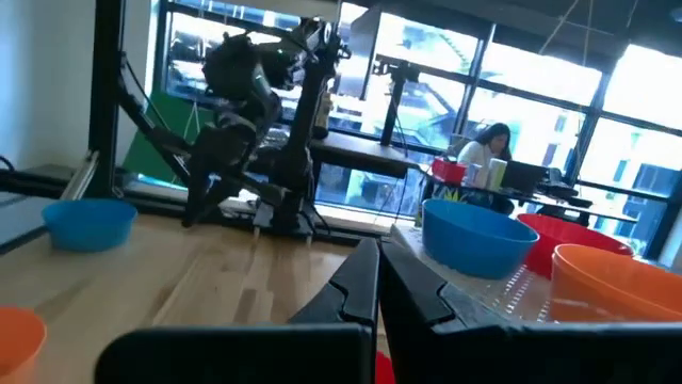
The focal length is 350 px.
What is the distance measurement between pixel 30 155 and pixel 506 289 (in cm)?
311.9

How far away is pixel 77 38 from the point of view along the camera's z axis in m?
2.46

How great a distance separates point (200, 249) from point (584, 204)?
314.0cm

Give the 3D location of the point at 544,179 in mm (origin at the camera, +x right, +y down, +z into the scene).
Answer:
(1636, -106, 2862)

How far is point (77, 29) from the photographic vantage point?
8.015ft

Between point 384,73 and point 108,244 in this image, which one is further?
point 384,73

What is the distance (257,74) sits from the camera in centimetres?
41.9

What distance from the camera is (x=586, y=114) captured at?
11.631ft

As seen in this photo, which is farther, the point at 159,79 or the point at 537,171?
the point at 159,79

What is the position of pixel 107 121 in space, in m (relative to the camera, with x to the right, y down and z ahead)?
(-0.442, -0.131, 0.630)

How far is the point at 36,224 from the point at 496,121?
3.63 metres

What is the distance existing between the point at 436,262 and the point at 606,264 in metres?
0.14

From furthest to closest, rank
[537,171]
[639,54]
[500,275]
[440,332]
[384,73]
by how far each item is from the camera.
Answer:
[639,54], [537,171], [384,73], [500,275], [440,332]

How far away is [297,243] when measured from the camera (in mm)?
699

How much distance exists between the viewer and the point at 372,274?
0.255 ft

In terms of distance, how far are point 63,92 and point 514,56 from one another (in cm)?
385.1

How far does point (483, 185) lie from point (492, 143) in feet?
1.54

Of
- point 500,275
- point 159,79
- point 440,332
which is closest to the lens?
point 440,332

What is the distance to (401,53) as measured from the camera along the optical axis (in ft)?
11.01

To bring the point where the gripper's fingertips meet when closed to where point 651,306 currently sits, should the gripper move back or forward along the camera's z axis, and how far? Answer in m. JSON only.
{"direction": "forward", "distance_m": 0.090}

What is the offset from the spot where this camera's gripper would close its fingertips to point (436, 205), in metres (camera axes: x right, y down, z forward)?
(0.091, -0.004, 0.284)

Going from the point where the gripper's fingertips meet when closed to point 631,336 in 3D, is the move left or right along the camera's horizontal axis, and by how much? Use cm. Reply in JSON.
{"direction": "right", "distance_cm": 1.8}

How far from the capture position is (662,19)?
3405 mm

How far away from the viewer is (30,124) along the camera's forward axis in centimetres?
233.5

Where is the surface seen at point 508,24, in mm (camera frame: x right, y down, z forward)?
(1581, -1648, 3360)

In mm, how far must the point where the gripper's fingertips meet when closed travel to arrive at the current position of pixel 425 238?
260

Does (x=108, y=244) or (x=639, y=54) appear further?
(x=639, y=54)
